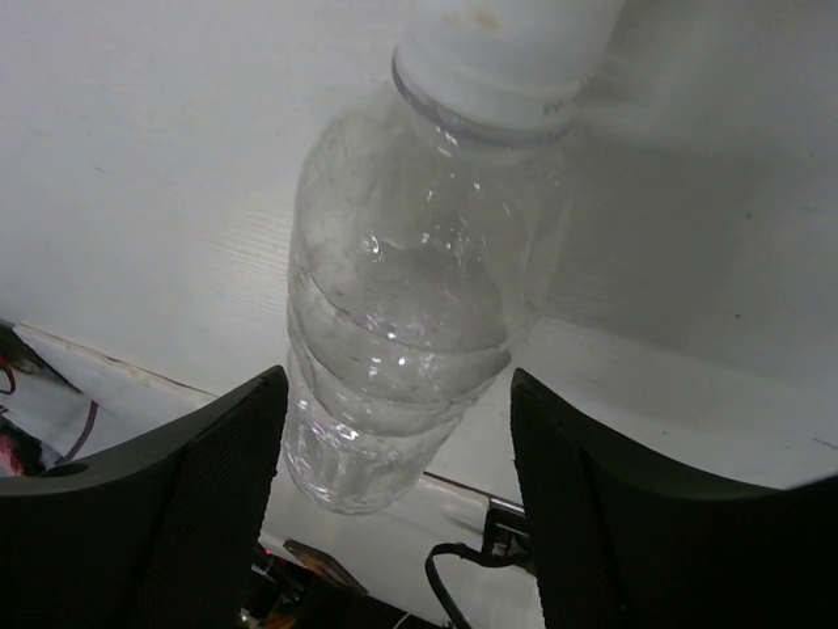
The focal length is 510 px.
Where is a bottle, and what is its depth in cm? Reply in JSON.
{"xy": [435, 190], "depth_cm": 13.6}
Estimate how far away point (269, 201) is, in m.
0.182
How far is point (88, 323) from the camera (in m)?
0.356
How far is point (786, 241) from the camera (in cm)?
12.2
